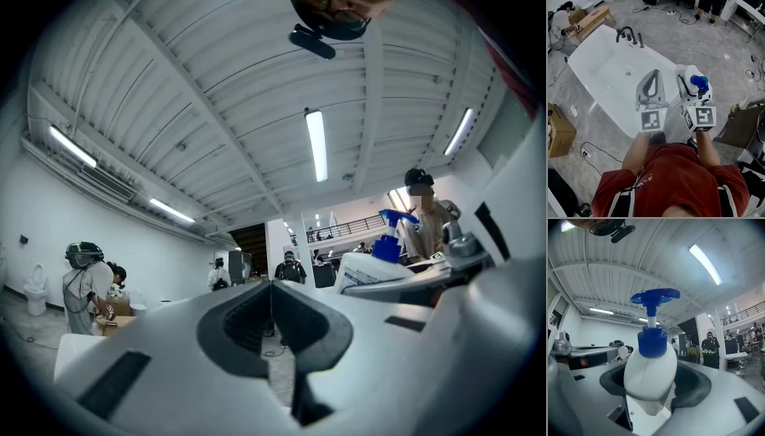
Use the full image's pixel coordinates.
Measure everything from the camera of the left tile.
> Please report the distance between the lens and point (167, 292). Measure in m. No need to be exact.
2.66m
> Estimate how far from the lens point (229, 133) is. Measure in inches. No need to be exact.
55in
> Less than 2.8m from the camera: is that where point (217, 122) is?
yes
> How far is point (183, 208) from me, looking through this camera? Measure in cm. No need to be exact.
292cm
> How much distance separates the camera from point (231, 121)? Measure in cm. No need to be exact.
134cm
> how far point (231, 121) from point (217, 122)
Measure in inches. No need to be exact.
10in
